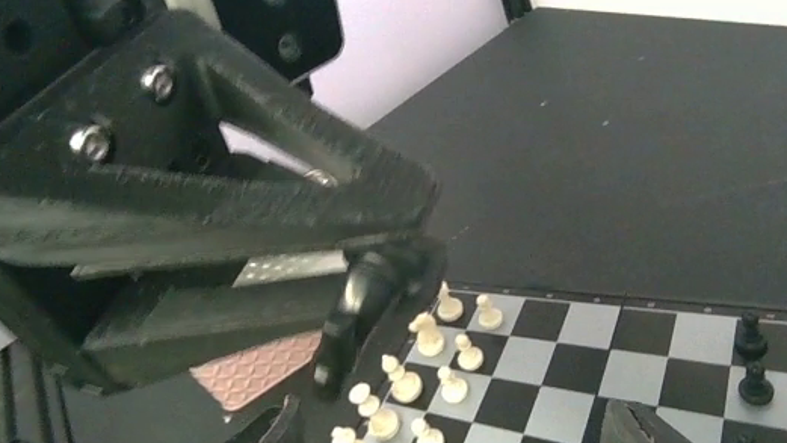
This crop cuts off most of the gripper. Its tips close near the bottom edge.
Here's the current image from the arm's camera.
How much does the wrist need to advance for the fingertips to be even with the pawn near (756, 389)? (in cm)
15.6cm
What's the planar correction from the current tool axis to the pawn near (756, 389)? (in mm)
151mm to the right, then 123mm down
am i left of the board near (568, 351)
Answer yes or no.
yes
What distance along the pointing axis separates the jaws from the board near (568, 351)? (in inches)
8.5in
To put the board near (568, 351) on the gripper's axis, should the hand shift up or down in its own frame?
down
